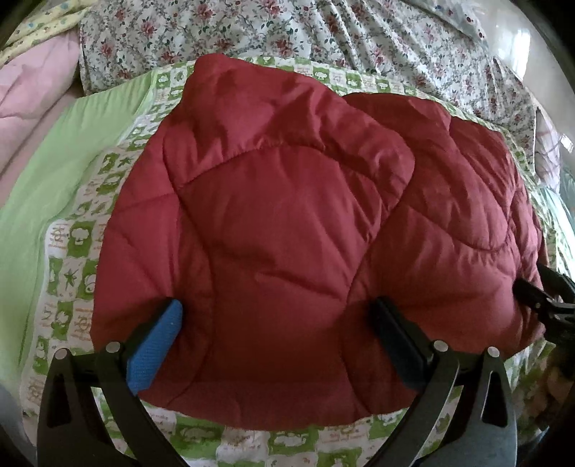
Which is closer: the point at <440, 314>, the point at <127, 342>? The point at <127, 342> is nearer the lens.
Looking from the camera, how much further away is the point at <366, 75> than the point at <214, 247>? About 30.0 centimetres.
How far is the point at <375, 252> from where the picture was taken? The point at <375, 252> sits about 10.3 centimetres away.
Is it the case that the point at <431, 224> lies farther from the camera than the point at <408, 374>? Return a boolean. True
